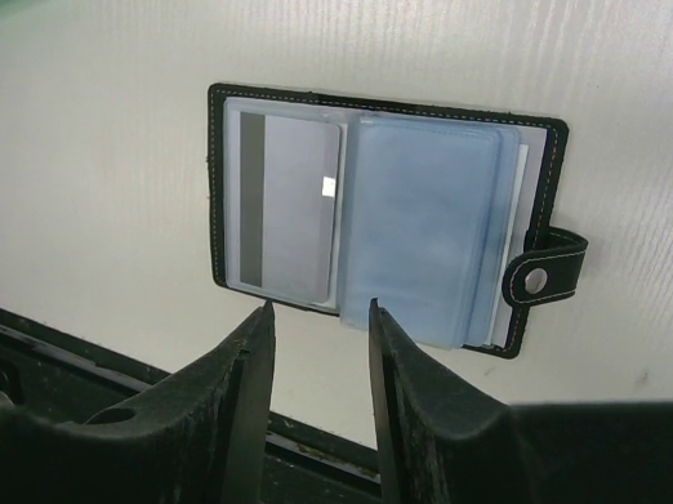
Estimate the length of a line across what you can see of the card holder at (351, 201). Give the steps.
Physical span ≈ 16.1 cm
Edges: (211, 203), (552, 240)
Apparent span = √((552 - 211)² + (240 - 203)²) = 343 px
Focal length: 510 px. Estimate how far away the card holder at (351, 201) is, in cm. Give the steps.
Depth = focal length · physical span / apparent span = 510 · 16.1 / 343 = 23.9 cm
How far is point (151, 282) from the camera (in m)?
0.294
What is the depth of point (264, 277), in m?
0.255
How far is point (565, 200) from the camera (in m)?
0.197
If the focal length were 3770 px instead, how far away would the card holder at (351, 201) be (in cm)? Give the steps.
Depth = focal length · physical span / apparent span = 3770 · 16.1 / 343 = 177.0 cm
